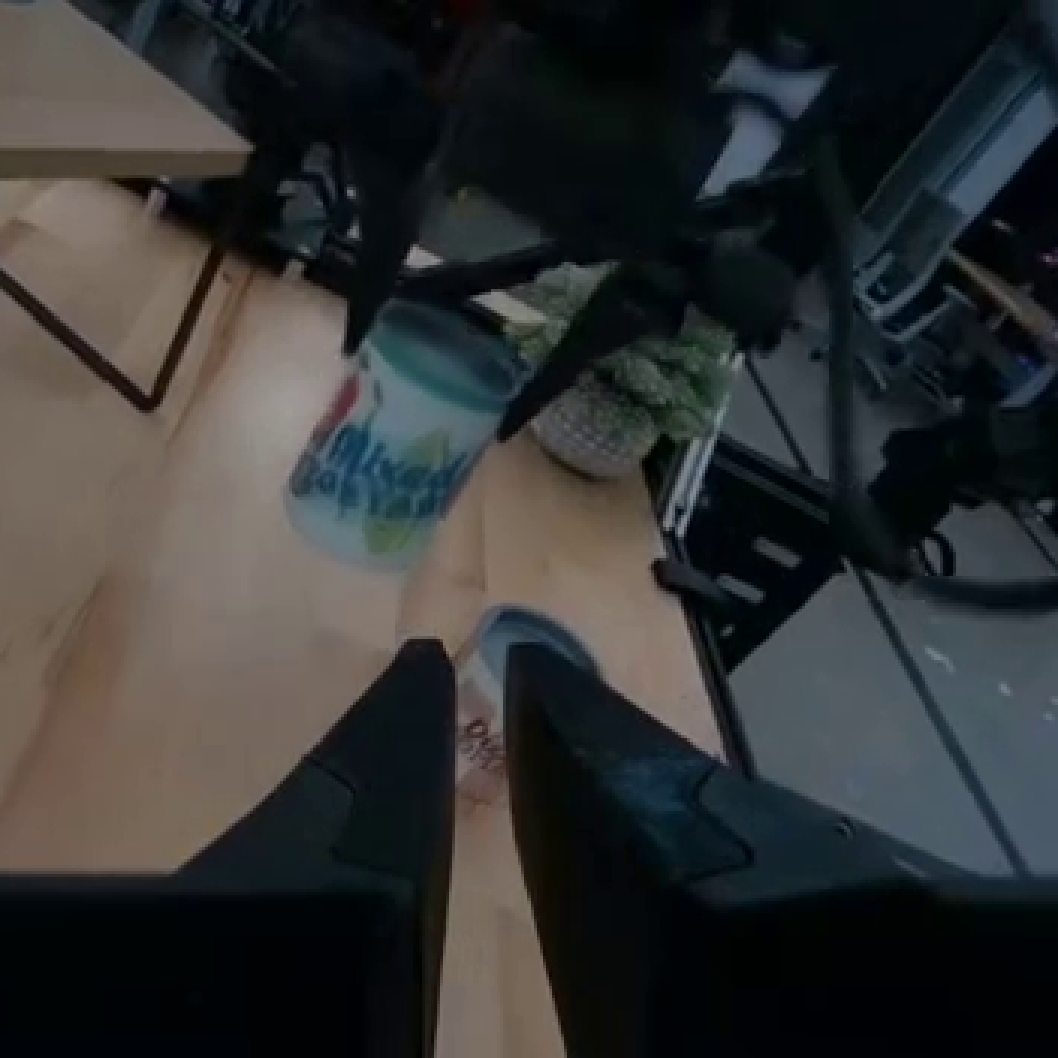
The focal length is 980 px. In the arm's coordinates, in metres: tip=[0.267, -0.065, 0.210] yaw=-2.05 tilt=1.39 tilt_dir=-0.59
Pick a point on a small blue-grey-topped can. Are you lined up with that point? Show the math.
Small blue-grey-topped can: pixel (405, 429)
Where the gripper would land if it went straight down: below the picture
Error right in the picture ≈ 0.031 m
Error up in the picture ≈ 0.224 m
Picture right, in the arm's axes = (cos(yaw), sin(yaw)) = (cos(-2.05), sin(-2.05)) = (-0.461, -0.887)
Picture up, in the arm's axes = (-sin(yaw), cos(yaw)) = (0.887, -0.461)
Move = error right × picture right + error up × picture up = 0.031 × (-0.461, -0.887) + 0.224 × (0.887, -0.461) = (0.184, -0.131) m
Goal = tip + move = (0.267, -0.065) + (0.184, -0.131) = (0.451, -0.196) m
Distance to move = √(0.184² + (-0.131)²) = 0.226 m
Lined up (within 0.02 m)? 0.226 ≥ 0.02, so no
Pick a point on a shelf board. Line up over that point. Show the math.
Shelf board: pixel (43, 107)
Where the gripper would land if it went straight down: below the picture
Error right in the picture ≈ -0.128 m
Error up in the picture ≈ 0.290 m
Picture right, in the arm's axes = (cos(yaw), sin(yaw)) = (cos(-2.05), sin(-2.05)) = (-0.461, -0.887)
Picture up, in the arm's axes = (-sin(yaw), cos(yaw)) = (0.887, -0.461)
Move = error right × picture right + error up × picture up = -0.128 × (-0.461, -0.887) + 0.290 × (0.887, -0.461) = (0.316, -0.020) m
Goal = tip + move = (0.267, -0.065) + (0.316, -0.020) = (0.583, -0.085) m
Distance to move = √(0.316² + (-0.020)²) = 0.317 m
Lined up to begin with (within 0.02 m)? 0.317 ≥ 0.02, so no
